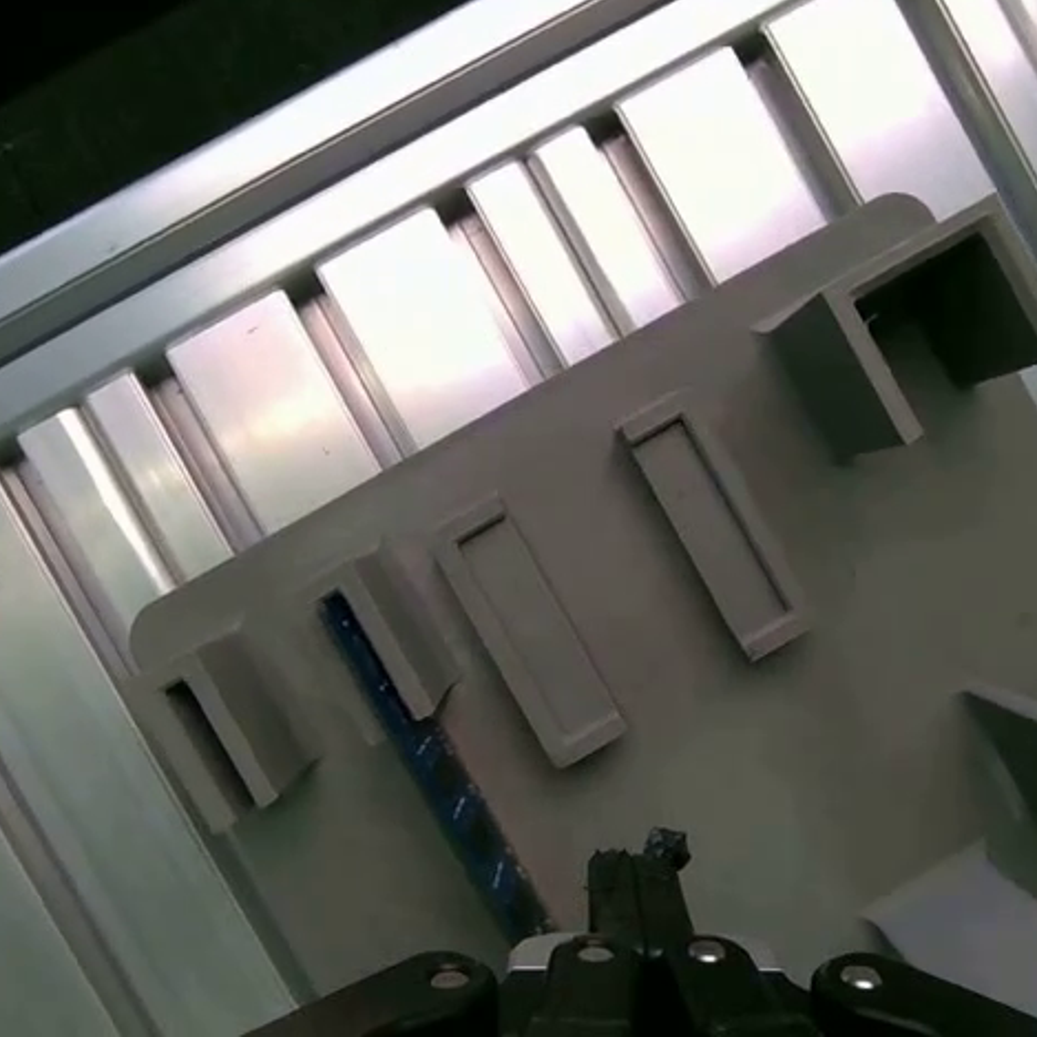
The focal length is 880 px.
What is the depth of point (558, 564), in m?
0.198
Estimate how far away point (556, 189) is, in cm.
20.3
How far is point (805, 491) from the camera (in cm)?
19.9
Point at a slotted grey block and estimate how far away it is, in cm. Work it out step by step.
Location: (697, 485)
Edge pixels: (654, 405), (785, 641)
Size in the image = √((785 − 654)² + (641 − 405)²) = 270 px
True size ≈ 5.8 cm
Distance = focal length × true size / size in the image = 880 × 5.8 / 270 = 18.9 cm
